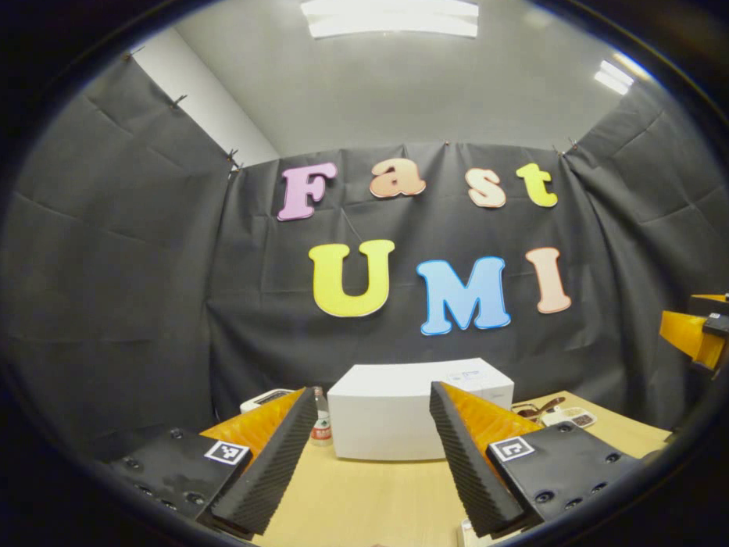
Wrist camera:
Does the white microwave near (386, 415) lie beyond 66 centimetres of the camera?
Nope.
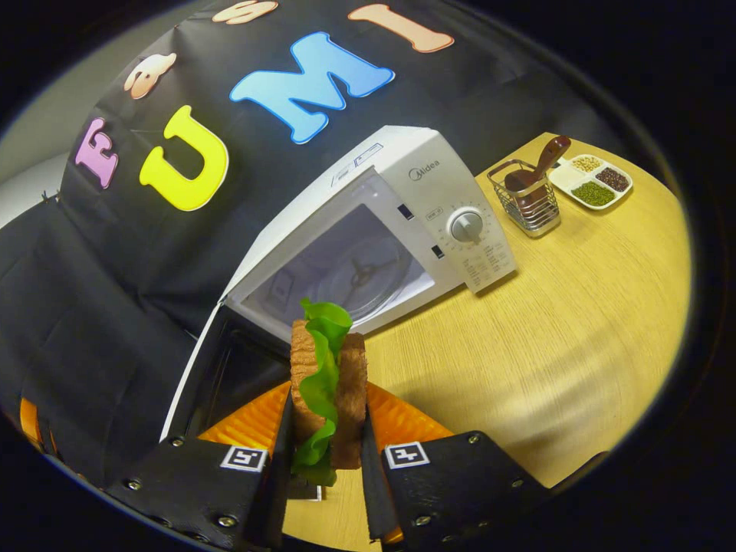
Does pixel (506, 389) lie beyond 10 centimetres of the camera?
Yep.
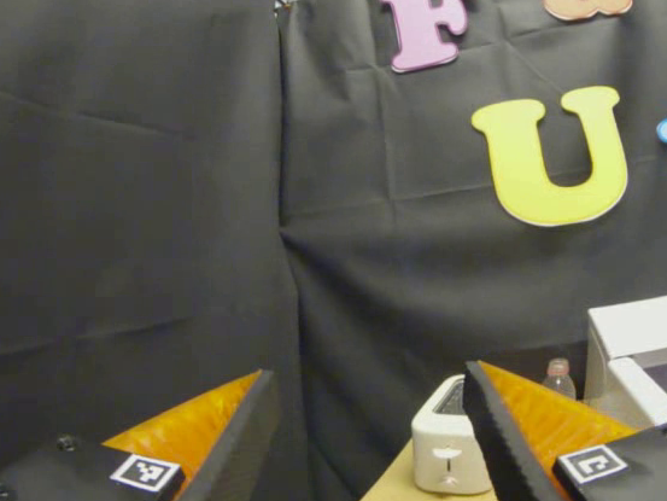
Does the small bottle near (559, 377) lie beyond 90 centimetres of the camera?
Nope.
